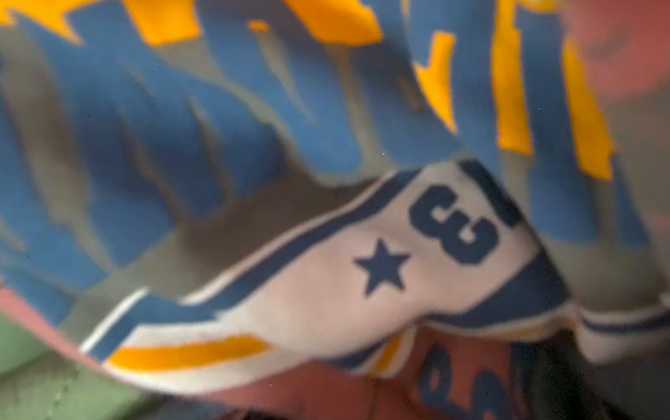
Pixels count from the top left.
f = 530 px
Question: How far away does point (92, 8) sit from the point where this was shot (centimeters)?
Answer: 6.5

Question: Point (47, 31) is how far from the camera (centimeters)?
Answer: 6.7

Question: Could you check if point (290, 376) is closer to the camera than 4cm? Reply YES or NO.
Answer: NO.

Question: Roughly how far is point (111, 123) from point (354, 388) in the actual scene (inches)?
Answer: 1.9

